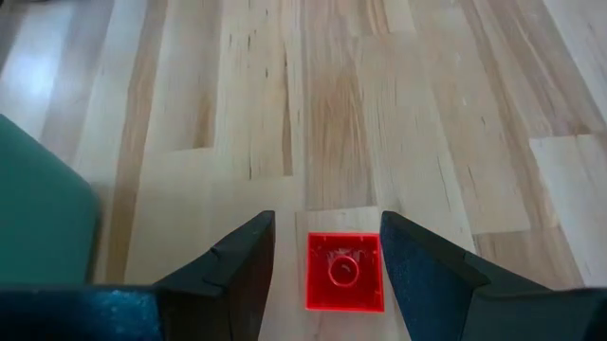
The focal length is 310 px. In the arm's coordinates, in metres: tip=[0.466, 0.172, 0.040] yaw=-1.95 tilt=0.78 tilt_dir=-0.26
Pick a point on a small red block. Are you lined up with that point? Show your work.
Small red block: pixel (344, 284)
Spot straight below the gripper: (336, 242)
Gap right in the picture ≈ 0.004 m
Gap up in the picture ≈ -0.017 m
Picture right, in the arm's axes = (cos(yaw), sin(yaw)) = (cos(-1.95), sin(-1.95)) = (-0.370, -0.929)
Picture up, in the arm's axes = (-sin(yaw), cos(yaw)) = (0.929, -0.370)
Move = gap right × picture right + gap up × picture up = 0.004 × (-0.370, -0.929) + (-0.017) × (0.929, -0.370) = (-0.017, 0.003) m
Target = tip + move = (0.466, 0.172) + (-0.017, 0.003) = (0.449, 0.175) m
Length of the move = √((-0.017)² + 0.003²) = 0.017 m
Lined up (within 0.02 m)? 0.017 < 0.02, so yes
